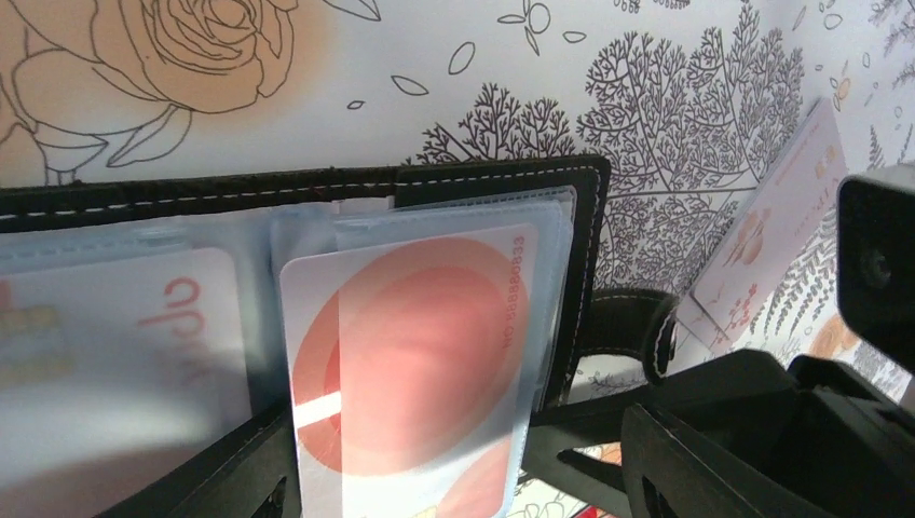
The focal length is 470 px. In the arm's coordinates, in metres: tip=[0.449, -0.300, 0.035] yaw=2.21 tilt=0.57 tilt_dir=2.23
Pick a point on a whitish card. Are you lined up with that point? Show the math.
Whitish card: pixel (421, 367)
Going straight down, the gripper lands at: (447, 402)
Gap right in the image ~ -0.006 m
Gap up in the image ~ 0.012 m
Image right, in the arm's axes = (cos(yaw), sin(yaw)) = (cos(2.21), sin(2.21)) = (-0.597, 0.803)
Image up, in the arm's axes = (-sin(yaw), cos(yaw)) = (-0.803, -0.597)
Move = gap right * image right + gap up * image up = -0.006 * (-0.597, 0.803) + 0.012 * (-0.803, -0.597) = (-0.006, -0.012) m
Goal = tip + move = (0.449, -0.300) + (-0.006, -0.012) = (0.443, -0.312) m
Distance to move = sqrt((-0.006)**2 + (-0.012)**2) = 0.013 m
Lined up (within 0.02 m)? 0.013 < 0.02, so yes
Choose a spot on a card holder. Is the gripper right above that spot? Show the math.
Card holder: pixel (491, 178)
Going straight down, the gripper lands at: (447, 402)
Gap right in the image ~ 0.018 m
Gap up in the image ~ 0.045 m
Image right, in the arm's axes = (cos(yaw), sin(yaw)) = (cos(2.21), sin(2.21)) = (-0.597, 0.803)
Image up, in the arm's axes = (-sin(yaw), cos(yaw)) = (-0.803, -0.597)
Move = gap right * image right + gap up * image up = 0.018 * (-0.597, 0.803) + 0.045 * (-0.803, -0.597) = (-0.047, -0.012) m
Goal = tip + move = (0.449, -0.300) + (-0.047, -0.012) = (0.402, -0.312) m
Distance to move = sqrt((-0.047)**2 + (-0.012)**2) = 0.049 m
Lined up (within 0.02 m)? 0.049 >= 0.02, so no
